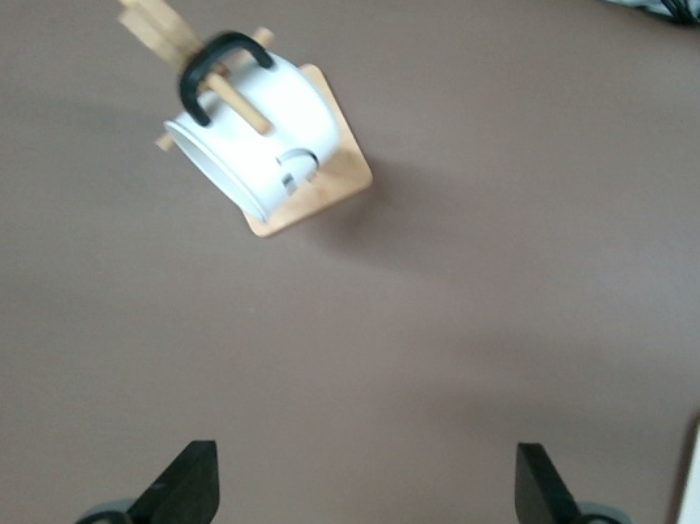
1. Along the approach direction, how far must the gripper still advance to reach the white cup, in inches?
The axial distance from the jaws to the white cup is 6.9 inches.
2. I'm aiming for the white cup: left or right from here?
The lateral correction needed for the white cup is to the left.
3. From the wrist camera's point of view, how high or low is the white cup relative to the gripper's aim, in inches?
In the wrist camera image, the vertical offset of the white cup from the gripper's pointing line is 4.7 inches up.
